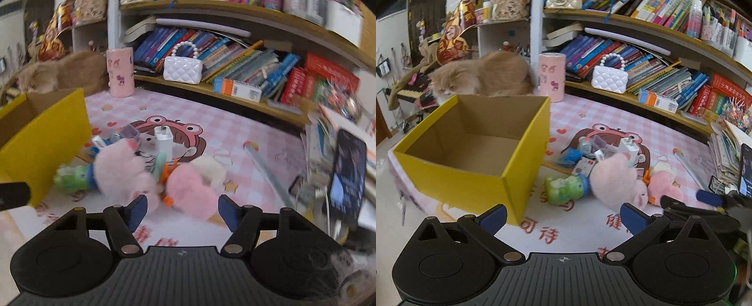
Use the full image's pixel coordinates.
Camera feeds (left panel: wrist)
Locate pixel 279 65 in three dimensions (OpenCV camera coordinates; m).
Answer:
(0.304, -0.278, 0.425)

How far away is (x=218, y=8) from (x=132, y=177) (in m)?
0.535

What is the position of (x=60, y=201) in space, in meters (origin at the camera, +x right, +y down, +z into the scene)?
(-0.196, 0.075, 0.229)

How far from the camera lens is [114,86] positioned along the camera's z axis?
51.2 centimetres

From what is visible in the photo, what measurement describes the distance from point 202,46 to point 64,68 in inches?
20.25

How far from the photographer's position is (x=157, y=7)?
1.499ft

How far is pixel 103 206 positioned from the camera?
237 millimetres

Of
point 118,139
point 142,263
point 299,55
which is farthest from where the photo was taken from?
point 299,55

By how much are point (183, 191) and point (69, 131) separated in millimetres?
241

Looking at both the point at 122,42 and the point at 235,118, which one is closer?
the point at 235,118

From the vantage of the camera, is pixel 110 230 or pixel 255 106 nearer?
pixel 110 230

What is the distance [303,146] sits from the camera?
1.300 feet

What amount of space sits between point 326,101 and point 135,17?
763mm

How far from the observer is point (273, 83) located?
1.525 feet

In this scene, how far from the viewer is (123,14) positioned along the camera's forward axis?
487 mm

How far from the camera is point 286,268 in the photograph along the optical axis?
4.1 centimetres

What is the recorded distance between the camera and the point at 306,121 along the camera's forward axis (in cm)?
43.1
